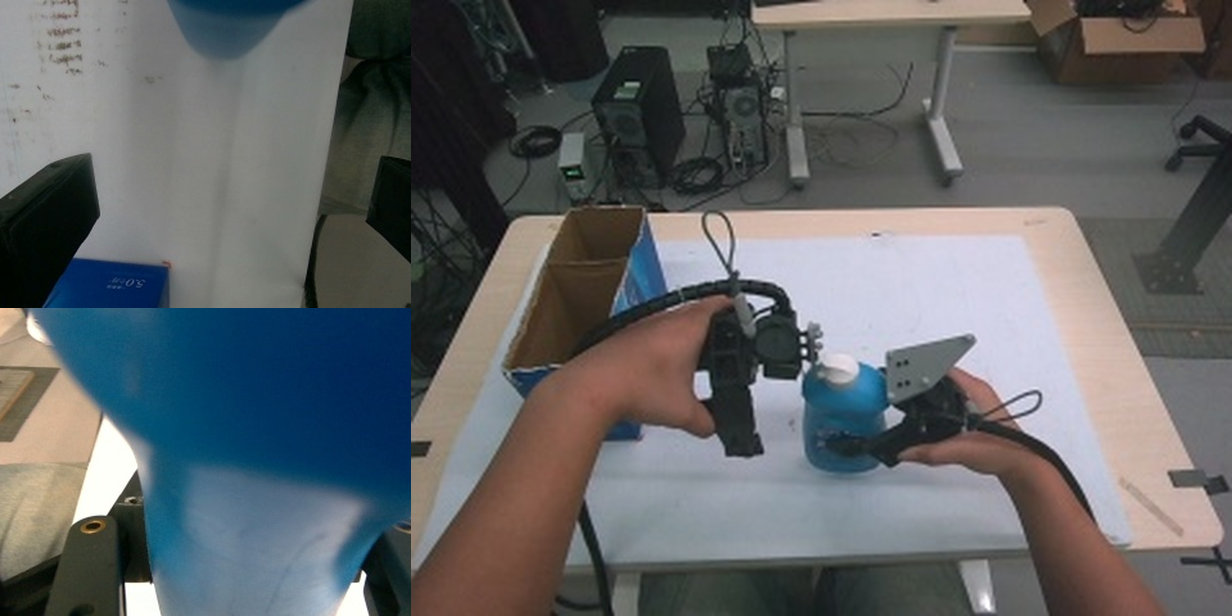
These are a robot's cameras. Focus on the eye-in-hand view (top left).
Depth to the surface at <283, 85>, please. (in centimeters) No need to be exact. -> 24 centimeters.
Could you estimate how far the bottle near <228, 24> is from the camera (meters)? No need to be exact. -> 0.23 meters.
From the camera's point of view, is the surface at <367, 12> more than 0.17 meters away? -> Yes.
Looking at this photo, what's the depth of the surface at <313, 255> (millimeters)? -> 291 millimeters.
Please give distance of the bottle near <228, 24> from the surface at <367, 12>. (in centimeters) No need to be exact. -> 21 centimeters.
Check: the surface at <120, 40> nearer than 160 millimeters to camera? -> No.
